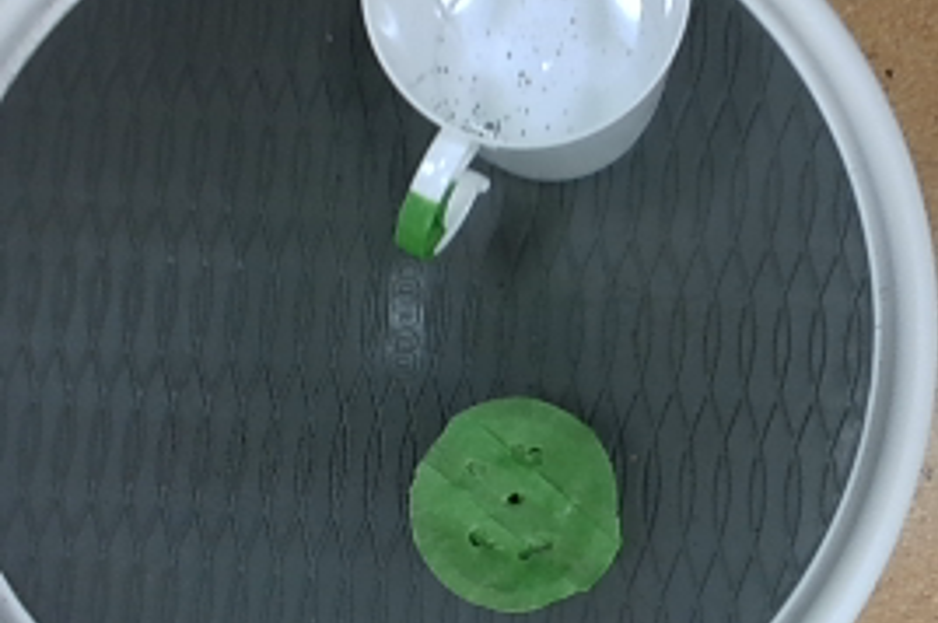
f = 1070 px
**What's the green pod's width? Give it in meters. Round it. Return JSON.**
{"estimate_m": 0.05}

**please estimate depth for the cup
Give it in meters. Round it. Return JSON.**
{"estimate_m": 0.30}

